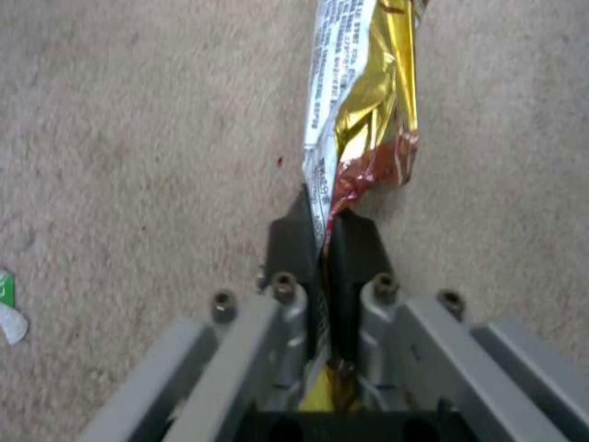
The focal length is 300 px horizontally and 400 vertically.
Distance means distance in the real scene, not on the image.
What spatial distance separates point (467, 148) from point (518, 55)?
0.068 meters

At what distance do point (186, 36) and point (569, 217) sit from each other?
220mm

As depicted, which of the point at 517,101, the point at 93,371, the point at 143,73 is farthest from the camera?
the point at 517,101

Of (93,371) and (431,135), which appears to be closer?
(93,371)

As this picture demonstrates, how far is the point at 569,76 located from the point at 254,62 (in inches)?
7.79

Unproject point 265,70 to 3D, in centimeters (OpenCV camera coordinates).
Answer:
(-1.5, -5.8, 15.1)

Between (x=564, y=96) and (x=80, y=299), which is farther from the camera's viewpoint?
(x=564, y=96)

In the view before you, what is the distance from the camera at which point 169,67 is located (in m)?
0.142

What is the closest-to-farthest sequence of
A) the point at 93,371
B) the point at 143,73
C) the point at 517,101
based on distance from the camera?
the point at 93,371 < the point at 143,73 < the point at 517,101

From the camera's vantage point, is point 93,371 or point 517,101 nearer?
point 93,371

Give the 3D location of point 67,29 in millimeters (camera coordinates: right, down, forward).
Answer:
(-105, -68, 136)

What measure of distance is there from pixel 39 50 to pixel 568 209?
0.907 ft

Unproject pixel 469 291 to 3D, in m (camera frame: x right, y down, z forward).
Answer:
(0.086, 0.025, 0.146)

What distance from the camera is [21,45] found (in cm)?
13.1

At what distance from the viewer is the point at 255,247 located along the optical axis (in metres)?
0.133

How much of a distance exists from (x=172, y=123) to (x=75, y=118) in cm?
4.1

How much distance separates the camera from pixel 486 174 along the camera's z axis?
161mm

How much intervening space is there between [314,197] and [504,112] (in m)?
0.128

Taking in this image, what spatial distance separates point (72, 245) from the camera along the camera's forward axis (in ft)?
0.393

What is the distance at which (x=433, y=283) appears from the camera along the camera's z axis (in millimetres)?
143

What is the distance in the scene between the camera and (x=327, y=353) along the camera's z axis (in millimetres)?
111

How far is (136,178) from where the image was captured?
0.424 ft

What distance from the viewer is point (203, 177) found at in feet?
0.442
